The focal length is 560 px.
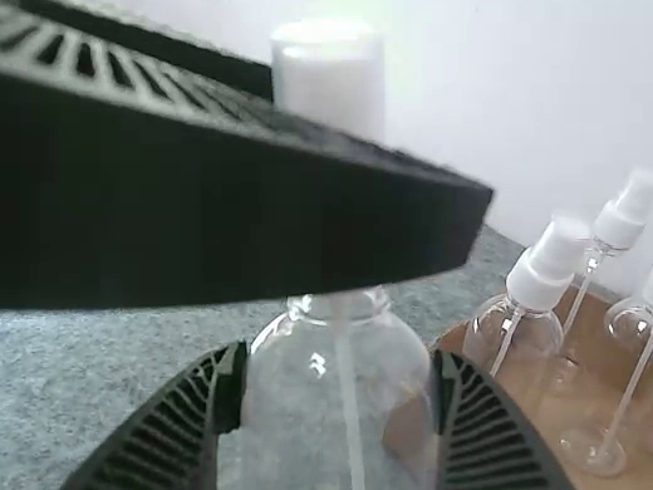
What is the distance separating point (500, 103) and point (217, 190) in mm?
470

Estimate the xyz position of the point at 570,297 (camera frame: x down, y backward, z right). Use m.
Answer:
(0.032, -0.342, 0.148)

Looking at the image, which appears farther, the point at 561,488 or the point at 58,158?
the point at 561,488

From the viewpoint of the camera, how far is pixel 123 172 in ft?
0.19

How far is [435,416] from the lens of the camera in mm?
117

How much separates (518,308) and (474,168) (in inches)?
12.36

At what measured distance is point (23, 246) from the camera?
2.24 inches

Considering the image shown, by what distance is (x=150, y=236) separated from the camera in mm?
63

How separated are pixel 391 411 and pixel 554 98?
0.41 m

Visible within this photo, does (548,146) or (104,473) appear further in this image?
(548,146)

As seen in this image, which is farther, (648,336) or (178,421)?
(648,336)

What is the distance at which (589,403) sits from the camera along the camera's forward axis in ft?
1.14

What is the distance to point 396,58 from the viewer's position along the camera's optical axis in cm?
55.7

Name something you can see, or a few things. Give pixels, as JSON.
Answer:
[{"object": "clear bottle", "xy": [334, 434]}]

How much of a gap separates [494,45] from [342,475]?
44.7cm

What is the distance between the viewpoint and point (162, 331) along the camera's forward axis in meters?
0.35

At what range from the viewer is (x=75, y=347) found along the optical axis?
13.14 inches

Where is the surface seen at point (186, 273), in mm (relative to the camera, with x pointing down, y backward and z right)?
(3, -66, -16)
